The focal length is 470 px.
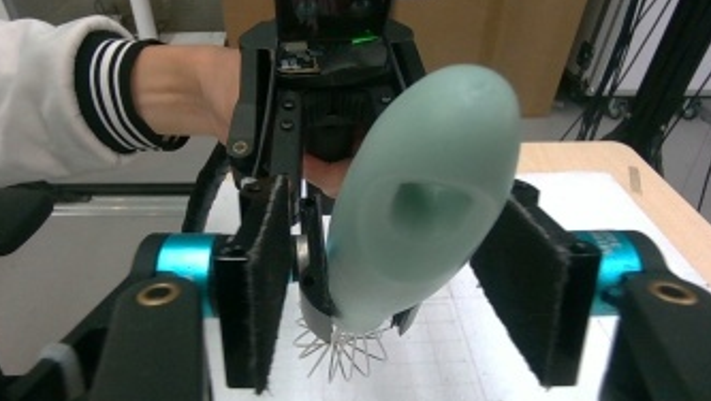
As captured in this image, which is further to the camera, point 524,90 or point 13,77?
point 524,90

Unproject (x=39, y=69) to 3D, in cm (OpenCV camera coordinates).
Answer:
(-19.6, -8.1, 27.6)

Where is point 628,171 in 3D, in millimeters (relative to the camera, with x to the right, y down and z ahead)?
(378, -40, 656)

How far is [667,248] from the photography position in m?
0.511

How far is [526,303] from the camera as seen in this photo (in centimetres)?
8.4

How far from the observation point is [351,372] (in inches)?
14.81

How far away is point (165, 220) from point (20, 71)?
1258 millimetres

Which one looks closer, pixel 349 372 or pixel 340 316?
pixel 340 316

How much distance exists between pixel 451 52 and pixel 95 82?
5.785 ft

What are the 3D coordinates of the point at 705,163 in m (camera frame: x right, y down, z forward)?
(1.417, -0.152, 1.929)

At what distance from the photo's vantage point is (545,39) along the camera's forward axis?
74.48 inches

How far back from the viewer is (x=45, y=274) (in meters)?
1.275

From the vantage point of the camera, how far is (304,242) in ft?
0.458

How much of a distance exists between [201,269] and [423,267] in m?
0.049

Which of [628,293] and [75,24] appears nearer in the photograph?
[628,293]

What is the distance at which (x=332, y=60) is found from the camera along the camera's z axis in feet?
0.613

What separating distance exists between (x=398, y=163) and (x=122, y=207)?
1.620 meters

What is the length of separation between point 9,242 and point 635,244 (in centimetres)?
54.1

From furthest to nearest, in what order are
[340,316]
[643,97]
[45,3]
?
[45,3], [643,97], [340,316]

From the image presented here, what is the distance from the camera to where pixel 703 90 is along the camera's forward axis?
211.0cm

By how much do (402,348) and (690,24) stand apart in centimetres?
127.1

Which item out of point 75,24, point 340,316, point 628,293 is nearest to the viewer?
point 628,293

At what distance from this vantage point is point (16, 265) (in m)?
1.293
